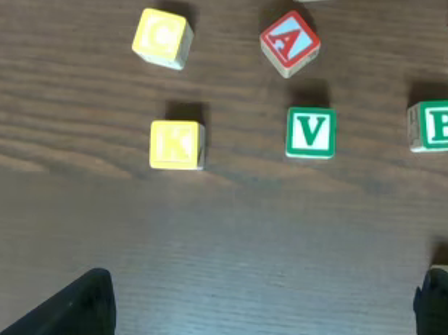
If the photo is flipped horizontally, on which side of the red-lettered cube located at (292, 44) would the yellow cube located at (176, 145) appear: right or left? right
So that the arms' paths don't cross, which object should the right-hand arm in the image handle, the red-lettered cube located at (292, 44) or the yellow cube located at (176, 145)? the red-lettered cube
With a dark bar growing down from the image's top, would the yellow cube located at (176, 145) stay uncovered longer than the red-lettered cube located at (292, 44)? yes
If you cropped rows off the top of the photo one at a time, which of the yellow cube located at (176, 145) or the red-lettered cube located at (292, 44) would disappear first? the red-lettered cube
